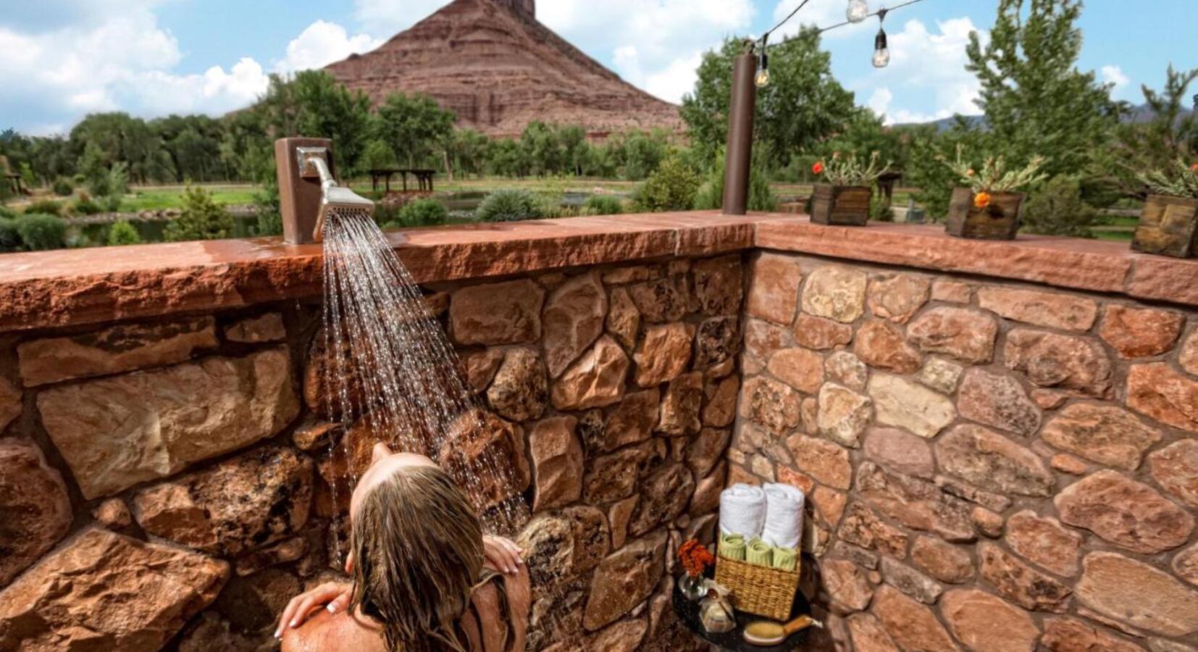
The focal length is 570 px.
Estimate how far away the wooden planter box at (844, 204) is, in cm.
217.4
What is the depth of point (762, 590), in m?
2.158
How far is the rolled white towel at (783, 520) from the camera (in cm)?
219.5
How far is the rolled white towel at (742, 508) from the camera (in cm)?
224.4
